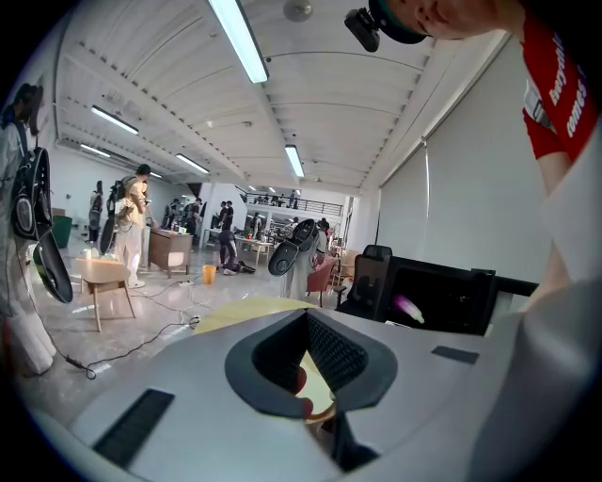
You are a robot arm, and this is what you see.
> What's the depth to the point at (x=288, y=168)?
It's 345 centimetres away.
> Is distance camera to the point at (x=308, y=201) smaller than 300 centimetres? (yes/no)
No
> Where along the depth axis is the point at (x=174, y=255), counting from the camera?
187 centimetres.
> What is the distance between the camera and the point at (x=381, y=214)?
I'd say 287 centimetres.
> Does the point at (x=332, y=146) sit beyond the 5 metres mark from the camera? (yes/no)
No
